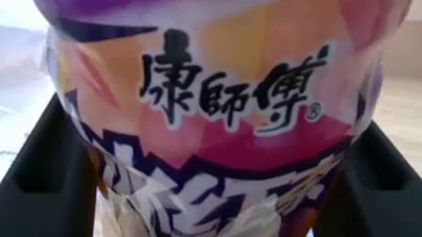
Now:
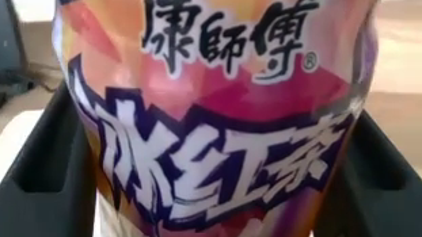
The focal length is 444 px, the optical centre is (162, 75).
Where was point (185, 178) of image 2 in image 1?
moved
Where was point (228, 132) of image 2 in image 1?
moved
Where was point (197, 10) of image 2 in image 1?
moved
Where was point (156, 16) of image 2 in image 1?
moved
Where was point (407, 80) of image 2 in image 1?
out of view
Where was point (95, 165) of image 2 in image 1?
on the gripper
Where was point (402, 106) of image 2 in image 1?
hidden
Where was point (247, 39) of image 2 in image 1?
moved
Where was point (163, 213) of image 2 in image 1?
on the gripper
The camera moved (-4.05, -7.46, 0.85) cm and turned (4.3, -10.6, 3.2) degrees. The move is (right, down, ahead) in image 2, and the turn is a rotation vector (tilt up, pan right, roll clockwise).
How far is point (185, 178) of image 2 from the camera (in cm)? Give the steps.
In image 1: it moved, so can't triangulate
Estimated depth ≈ 7.1 cm
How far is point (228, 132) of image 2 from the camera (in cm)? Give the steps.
In image 1: it moved, so can't triangulate
Estimated depth ≈ 6.5 cm
